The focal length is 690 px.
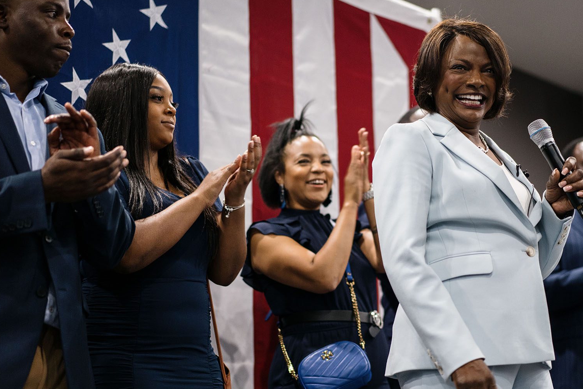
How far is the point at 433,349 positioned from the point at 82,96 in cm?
204

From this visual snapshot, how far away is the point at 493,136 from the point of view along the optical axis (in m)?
6.92

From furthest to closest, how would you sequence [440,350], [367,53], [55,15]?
[367,53] > [55,15] > [440,350]

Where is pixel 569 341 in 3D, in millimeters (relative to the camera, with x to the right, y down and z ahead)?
(1336, 704, 3289)

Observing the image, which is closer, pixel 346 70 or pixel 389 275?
pixel 389 275

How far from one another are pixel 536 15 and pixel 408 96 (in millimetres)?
2594

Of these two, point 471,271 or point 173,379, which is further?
point 173,379

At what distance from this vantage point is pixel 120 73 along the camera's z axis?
2.47 meters

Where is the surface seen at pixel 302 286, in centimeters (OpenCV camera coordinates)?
(4, 37, 283)

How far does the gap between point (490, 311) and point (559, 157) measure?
1.94 feet

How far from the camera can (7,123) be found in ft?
5.42

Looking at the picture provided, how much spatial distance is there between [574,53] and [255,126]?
4773mm

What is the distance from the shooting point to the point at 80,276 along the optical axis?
6.42 feet

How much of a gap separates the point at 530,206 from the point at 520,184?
0.07m

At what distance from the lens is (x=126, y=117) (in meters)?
2.38

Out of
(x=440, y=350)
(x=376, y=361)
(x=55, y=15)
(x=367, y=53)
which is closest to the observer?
(x=440, y=350)

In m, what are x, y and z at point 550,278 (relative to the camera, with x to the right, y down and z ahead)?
(1.24, 0.40, 3.27)

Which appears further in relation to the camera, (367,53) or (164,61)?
(367,53)

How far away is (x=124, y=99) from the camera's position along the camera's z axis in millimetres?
2410

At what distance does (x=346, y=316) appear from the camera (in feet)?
9.51

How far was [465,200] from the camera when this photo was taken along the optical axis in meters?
1.68

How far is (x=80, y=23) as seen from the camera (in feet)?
9.94

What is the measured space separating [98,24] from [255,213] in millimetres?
1133
